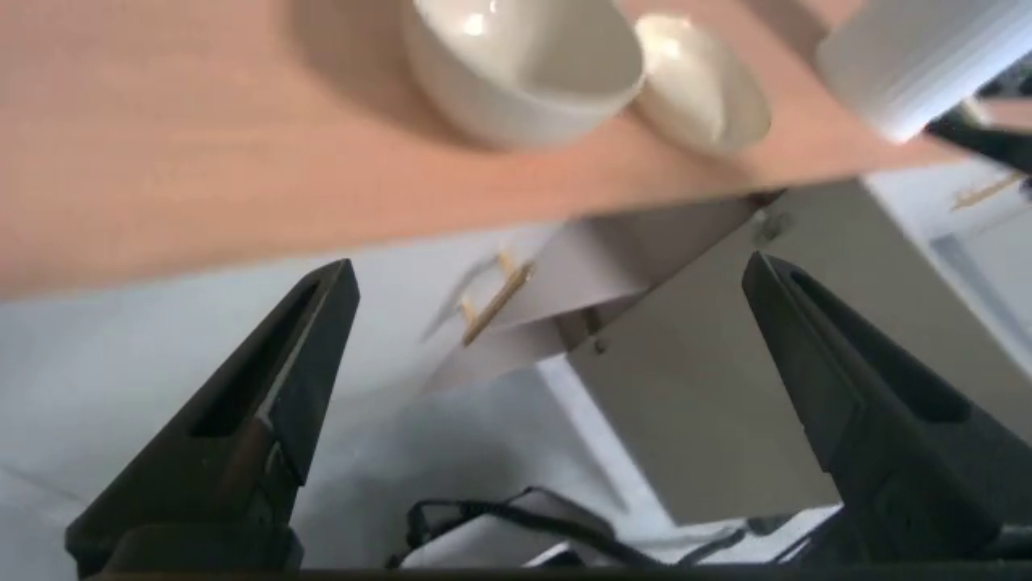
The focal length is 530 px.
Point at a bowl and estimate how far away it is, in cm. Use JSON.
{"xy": [528, 65], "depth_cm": 34.5}
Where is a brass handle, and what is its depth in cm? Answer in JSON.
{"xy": [518, 275], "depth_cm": 43.1}
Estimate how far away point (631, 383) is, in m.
0.966
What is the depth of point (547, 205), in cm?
28.6
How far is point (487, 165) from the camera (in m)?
0.283
